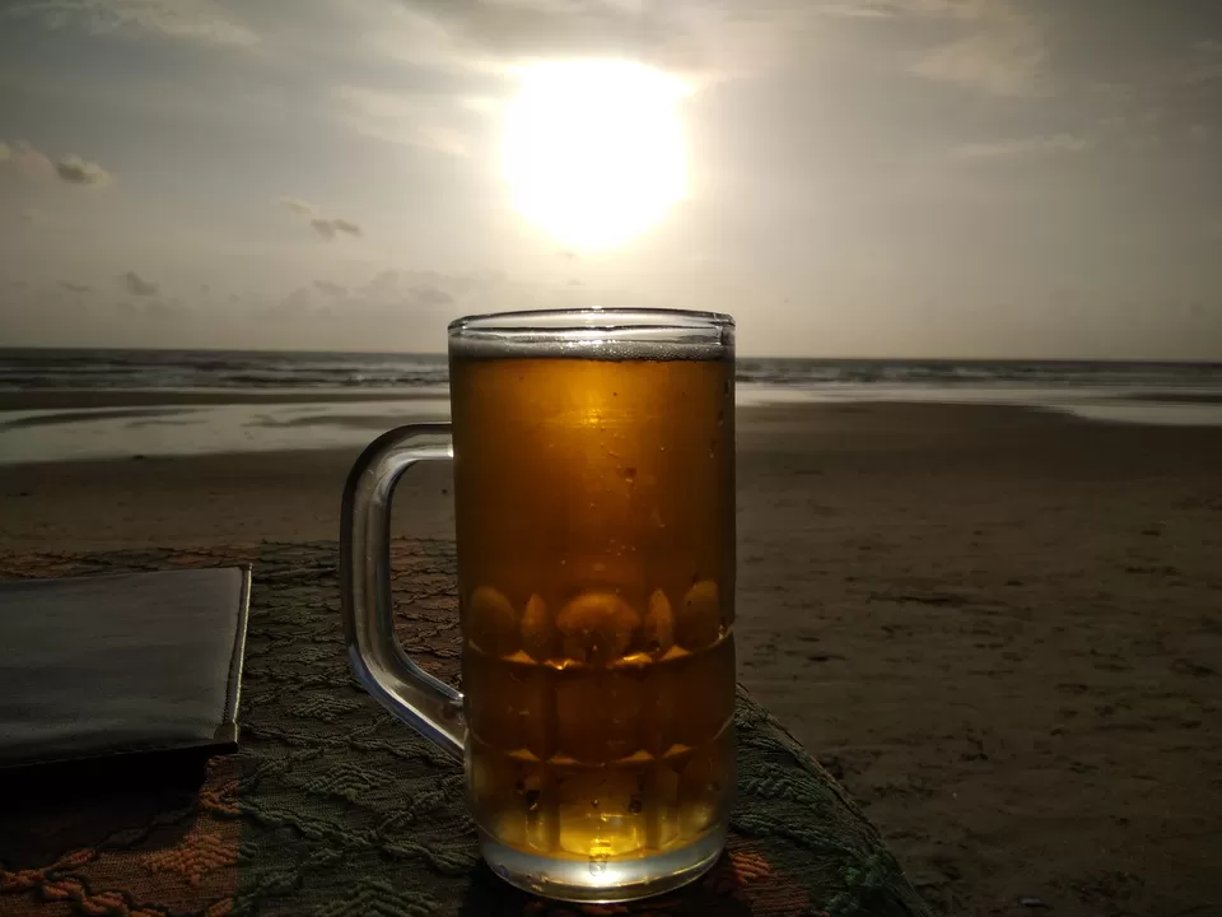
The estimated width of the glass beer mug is 9.8 cm.
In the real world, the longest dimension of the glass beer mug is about 14.9 cm.
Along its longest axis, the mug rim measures 7.4 cm.
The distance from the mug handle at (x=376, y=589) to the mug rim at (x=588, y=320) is 10.0 cm.
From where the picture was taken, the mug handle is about 37.8 cm away.
